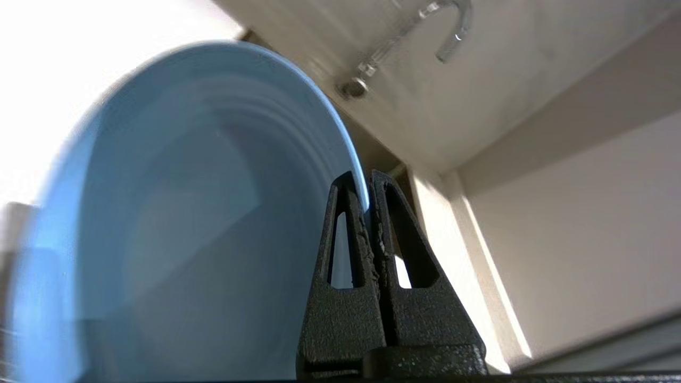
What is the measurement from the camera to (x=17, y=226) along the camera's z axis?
0.24 m

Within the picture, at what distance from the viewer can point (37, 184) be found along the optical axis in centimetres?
25.9

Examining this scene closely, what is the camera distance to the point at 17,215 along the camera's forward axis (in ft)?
0.80
